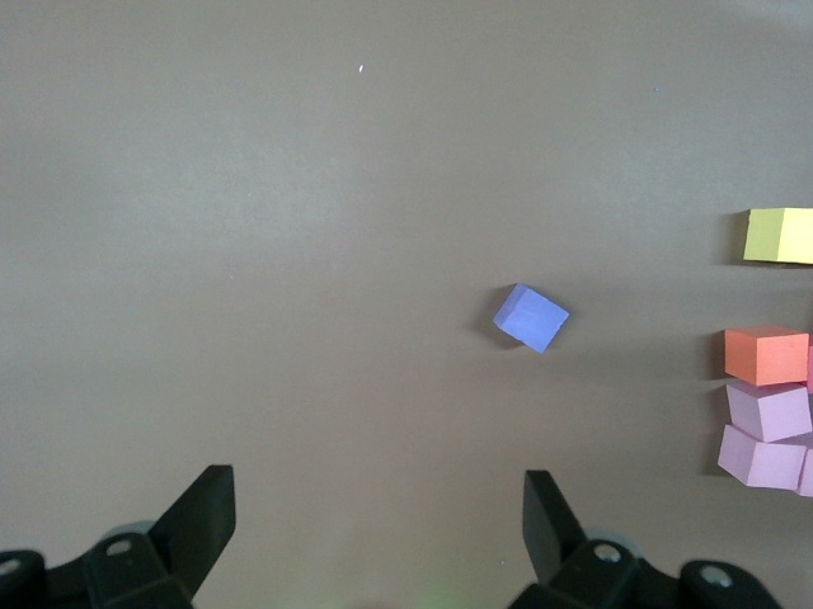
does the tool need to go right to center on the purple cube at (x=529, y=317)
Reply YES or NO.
YES
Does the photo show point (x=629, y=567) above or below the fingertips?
below
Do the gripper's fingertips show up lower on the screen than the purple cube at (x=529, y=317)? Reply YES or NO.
YES
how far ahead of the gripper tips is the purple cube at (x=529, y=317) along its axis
roughly 422 millimeters
